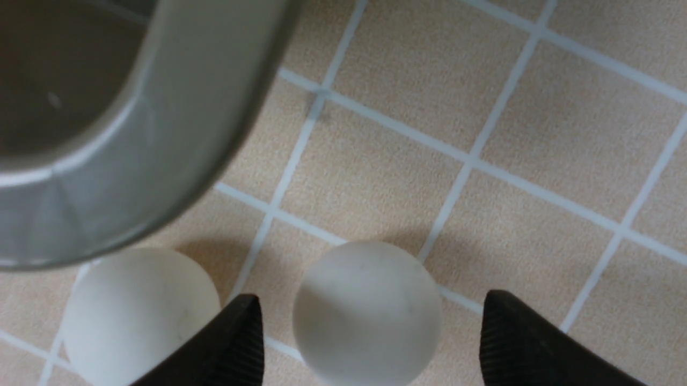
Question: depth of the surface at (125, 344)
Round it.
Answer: It's 5 inches away.

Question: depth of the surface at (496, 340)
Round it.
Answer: It's 4 inches away.

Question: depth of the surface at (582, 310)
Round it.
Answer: It's 6 inches away.

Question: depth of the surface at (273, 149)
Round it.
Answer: It's 6 inches away.

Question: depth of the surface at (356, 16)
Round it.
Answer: It's 5 inches away.

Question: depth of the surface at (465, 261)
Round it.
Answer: It's 6 inches away.

